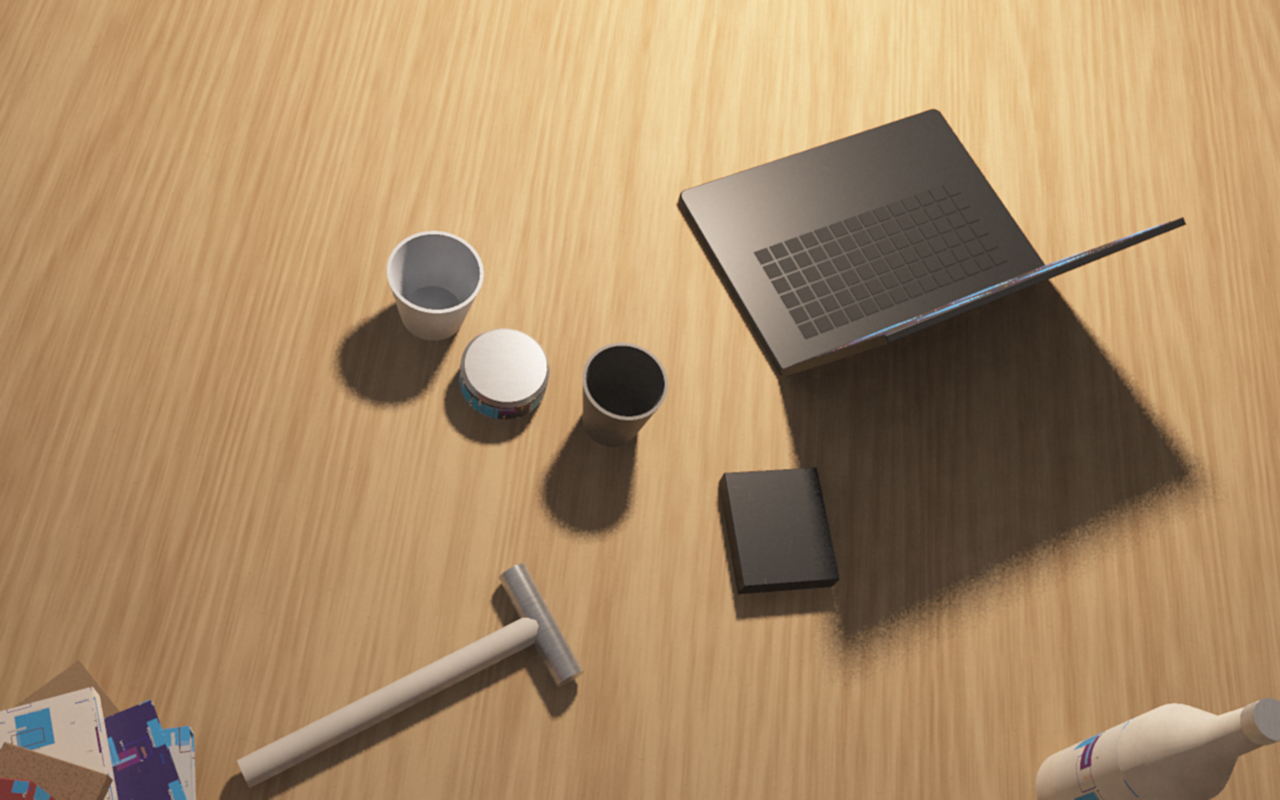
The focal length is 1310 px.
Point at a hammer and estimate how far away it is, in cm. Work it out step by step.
Pixel: (429, 680)
Edge pixels: (248, 784), (553, 617)
Apparent size = sqrt((553 - 248)^2 + (784 - 617)^2) = 348 px
Real size: about 28.3 cm
Depth = focal length * real size / apparent size = 1310 * 28.3 / 348 = 106.5 cm
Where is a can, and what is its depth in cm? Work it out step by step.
Pixel: (504, 373)
Edge pixels: (498, 418), (509, 328)
Apparent size = sqrt((509 - 498)^2 + (418 - 328)^2) = 91 px
Real size: about 8.9 cm
Depth = focal length * real size / apparent size = 1310 * 8.9 / 91 = 128.1 cm
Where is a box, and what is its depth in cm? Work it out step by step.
Pixel: (778, 530)
Edge pixels: (768, 470), (789, 589)
Apparent size = sqrt((789 - 768)^2 + (589 - 470)^2) = 121 px
Real size: about 11.7 cm
Depth = focal length * real size / apparent size = 1310 * 11.7 / 121 = 126.7 cm
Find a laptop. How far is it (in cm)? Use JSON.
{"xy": [868, 241], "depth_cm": 140.9}
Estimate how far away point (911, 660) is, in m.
1.22
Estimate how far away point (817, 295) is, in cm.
136.7
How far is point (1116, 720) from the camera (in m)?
1.23
